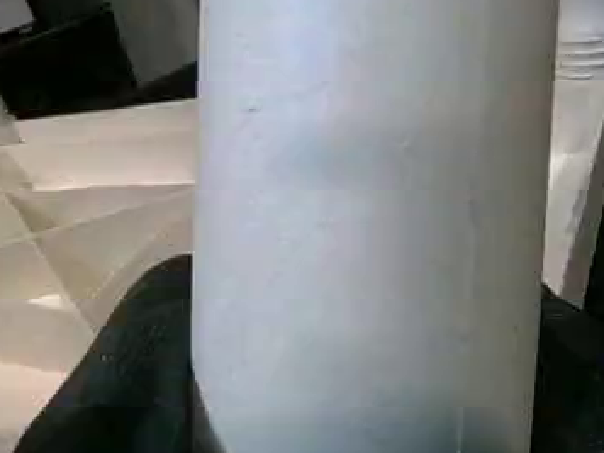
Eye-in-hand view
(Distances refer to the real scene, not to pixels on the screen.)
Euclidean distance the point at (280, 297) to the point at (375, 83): 1 inch
